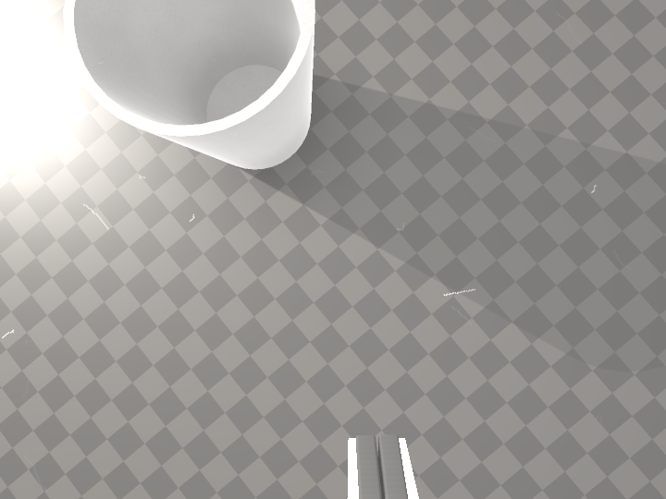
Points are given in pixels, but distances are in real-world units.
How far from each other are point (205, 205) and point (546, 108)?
154 millimetres

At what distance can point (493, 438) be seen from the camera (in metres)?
0.209

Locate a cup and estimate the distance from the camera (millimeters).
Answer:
(201, 71), 207 millimeters

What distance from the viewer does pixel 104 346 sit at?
22.1cm

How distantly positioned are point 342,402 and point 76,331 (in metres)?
0.122

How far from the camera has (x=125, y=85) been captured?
0.513ft

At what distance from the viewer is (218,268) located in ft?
0.723

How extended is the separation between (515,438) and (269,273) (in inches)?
4.90

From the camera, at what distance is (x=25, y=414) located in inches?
8.73

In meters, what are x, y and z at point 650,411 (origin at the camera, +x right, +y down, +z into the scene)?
(0.130, 0.067, 0.206)

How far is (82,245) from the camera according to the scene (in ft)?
0.738

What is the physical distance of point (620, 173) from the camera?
21.2 centimetres

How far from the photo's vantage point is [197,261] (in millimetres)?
221

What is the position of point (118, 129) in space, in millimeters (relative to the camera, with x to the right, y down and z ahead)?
(-97, -54, 227)

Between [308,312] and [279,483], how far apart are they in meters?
0.073
